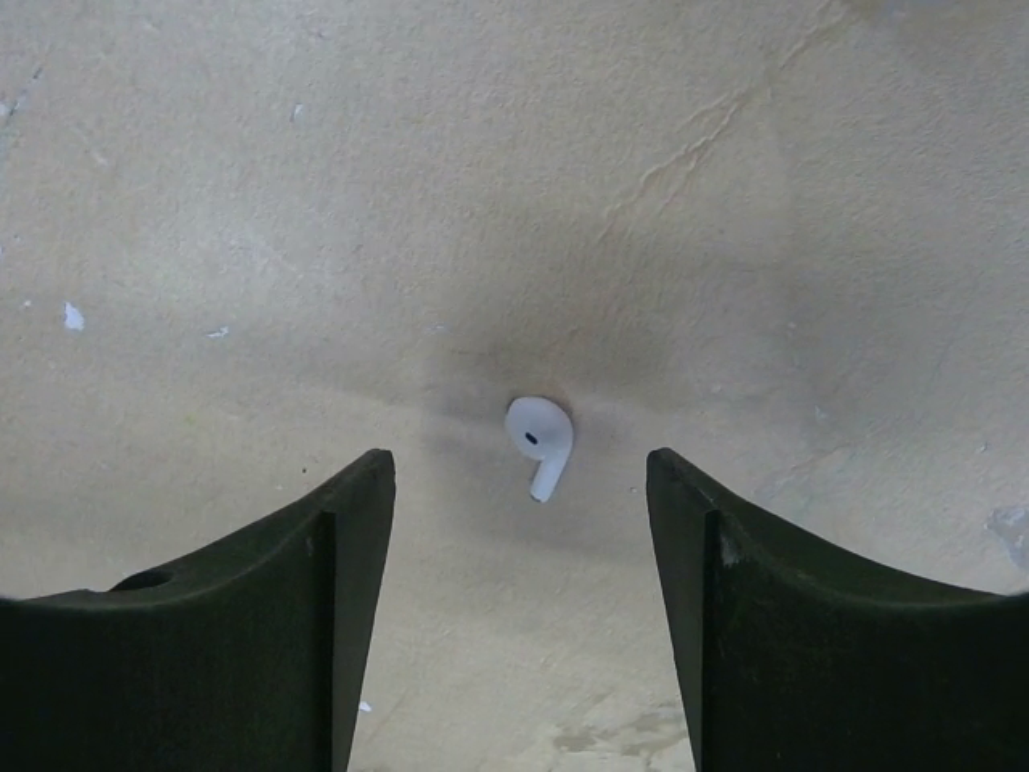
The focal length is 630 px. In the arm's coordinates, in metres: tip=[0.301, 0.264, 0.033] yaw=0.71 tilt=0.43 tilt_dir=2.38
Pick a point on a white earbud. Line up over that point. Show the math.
White earbud: at (537, 425)
Where the gripper would land: (523, 427)
Offset right in the image ~ 0.004 m
Offset up in the image ~ 0.000 m
Image right, in the arm's axes = (cos(yaw), sin(yaw)) = (cos(0.71), sin(0.71)) = (0.758, 0.652)
Image up, in the arm's axes = (-sin(yaw), cos(yaw)) = (-0.652, 0.758)
Move = offset right * image right + offset up * image up = 0.004 * (0.758, 0.652) + 0.000 * (-0.652, 0.758) = (0.003, 0.003) m
New position = tip + move = (0.301, 0.264) + (0.003, 0.003) = (0.304, 0.267) m
Distance to move = sqrt(0.003**2 + 0.003**2) = 0.004 m
Already lined up (within 0.02 m)? 0.004 < 0.02, so yes
